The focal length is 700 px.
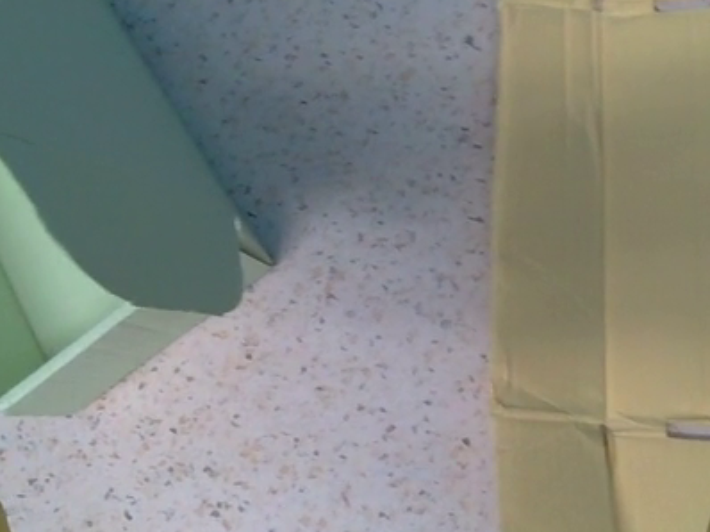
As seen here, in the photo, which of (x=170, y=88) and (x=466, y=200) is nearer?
(x=466, y=200)

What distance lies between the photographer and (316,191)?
0.265 meters

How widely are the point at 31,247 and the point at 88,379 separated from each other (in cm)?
7.9

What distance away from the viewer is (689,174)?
0.749 ft

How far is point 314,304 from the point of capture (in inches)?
10.08

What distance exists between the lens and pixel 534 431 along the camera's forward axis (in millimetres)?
214

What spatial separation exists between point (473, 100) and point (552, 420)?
11.6cm

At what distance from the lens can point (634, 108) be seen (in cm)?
23.7

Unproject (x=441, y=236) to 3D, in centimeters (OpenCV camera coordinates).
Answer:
(3.1, -1.0, 24.8)

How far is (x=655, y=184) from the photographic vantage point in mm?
230

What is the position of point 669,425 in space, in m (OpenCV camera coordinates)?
(0.096, 0.049, 0.214)

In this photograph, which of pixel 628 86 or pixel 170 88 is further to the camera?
pixel 170 88

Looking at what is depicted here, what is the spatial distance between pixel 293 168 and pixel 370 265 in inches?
1.96

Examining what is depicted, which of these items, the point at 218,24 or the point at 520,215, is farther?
the point at 218,24

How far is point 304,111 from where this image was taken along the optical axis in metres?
0.273

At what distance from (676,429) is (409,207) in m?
0.113

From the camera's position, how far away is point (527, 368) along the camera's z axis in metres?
0.222

